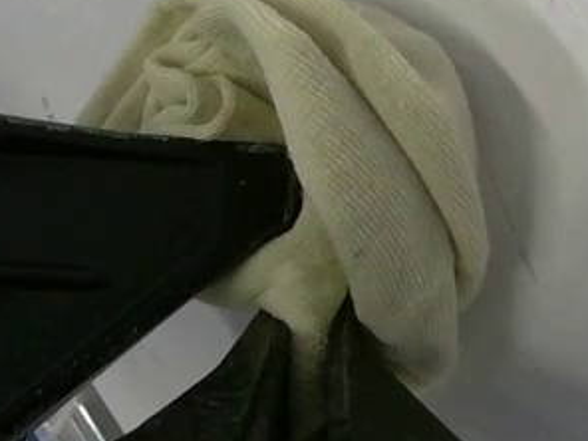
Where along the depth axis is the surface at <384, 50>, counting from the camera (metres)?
0.109

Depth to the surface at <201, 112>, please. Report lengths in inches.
5.3

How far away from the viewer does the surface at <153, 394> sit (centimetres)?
24.0

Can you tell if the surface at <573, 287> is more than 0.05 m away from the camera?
yes

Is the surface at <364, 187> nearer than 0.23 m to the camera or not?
yes

